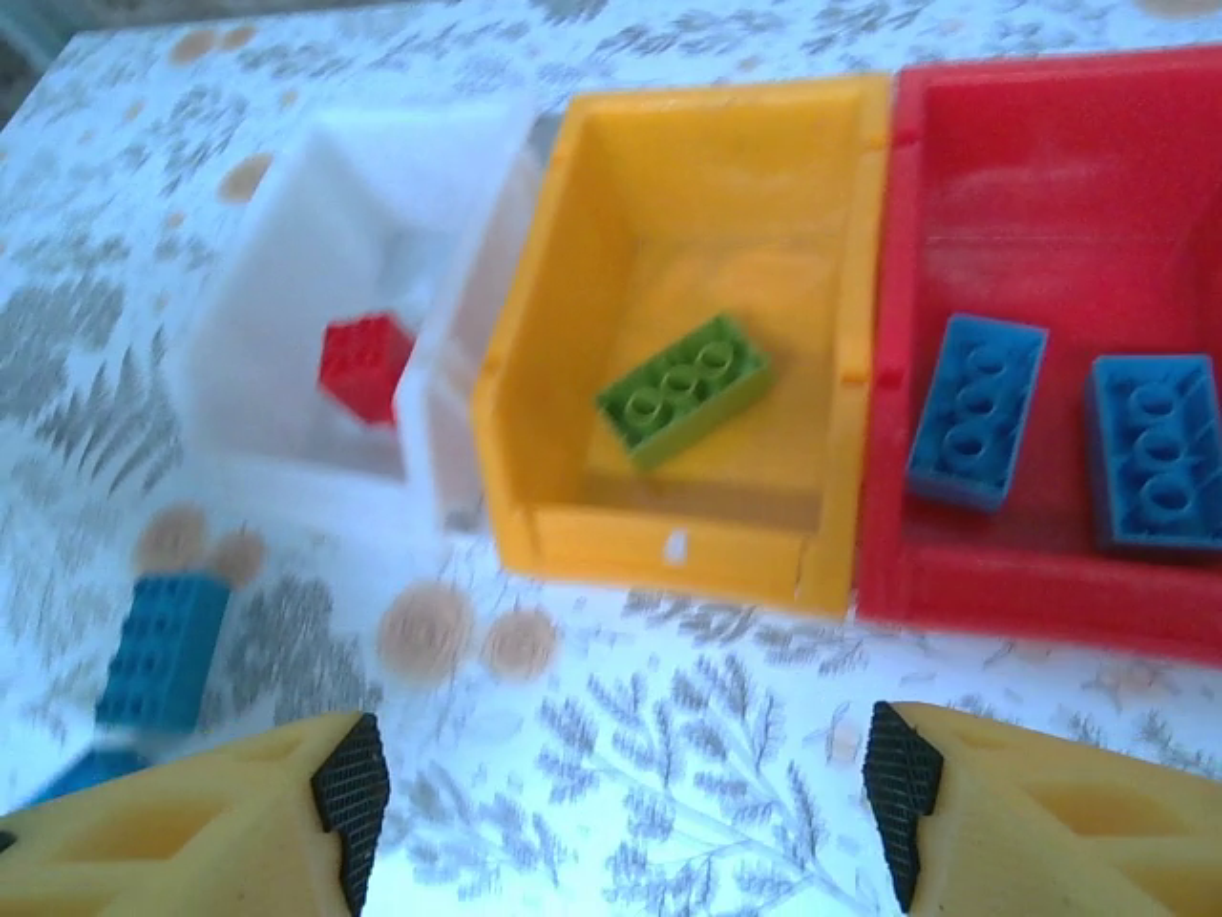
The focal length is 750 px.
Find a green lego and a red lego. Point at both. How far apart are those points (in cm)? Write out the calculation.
Green lego: at (711, 373), depth ≈ 28.3 cm
Red lego: at (367, 352), depth ≈ 30.9 cm
Difference in the image plane ≈ 14.0 cm
Depth difference = 30.9 - 28.3 = 2.6 cm
Distance = sqrt(difference in the image plane^2 + depth difference^2) = sqrt(14.0^2 + 2.6^2) = 14.2 cm
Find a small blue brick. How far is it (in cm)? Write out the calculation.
Position in the image: (159, 667)
Edges: (143, 728), (181, 576)
Span in the image = sqrt((181 - 143)^2 + (728 - 576)^2) = 157 px
Actual span ≈ 6.0 cm
Depth = focal length * actual span / span in the image = 750 * 6.0 / 157 = 28.7 cm
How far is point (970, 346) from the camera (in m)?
0.263
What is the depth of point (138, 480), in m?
0.371
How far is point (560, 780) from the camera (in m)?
0.258
